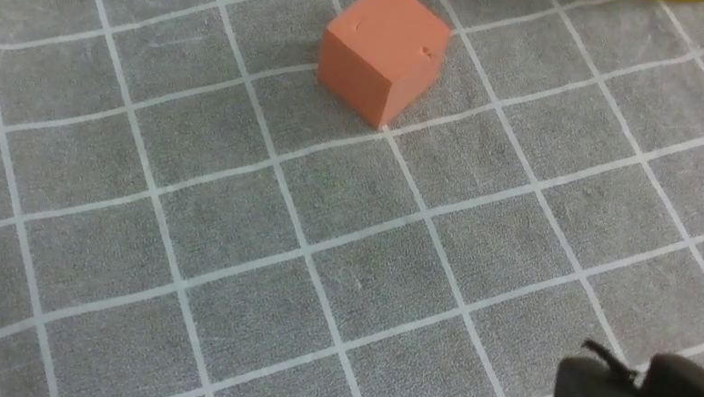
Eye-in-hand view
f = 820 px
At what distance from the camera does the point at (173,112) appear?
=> Roughly 12.9 in
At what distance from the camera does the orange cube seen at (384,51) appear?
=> Roughly 12.3 in
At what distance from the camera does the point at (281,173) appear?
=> Roughly 12.6 in
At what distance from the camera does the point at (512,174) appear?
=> Roughly 13.2 in
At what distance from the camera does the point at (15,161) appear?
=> Roughly 12.0 in
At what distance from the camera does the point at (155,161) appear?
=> Roughly 12.4 in
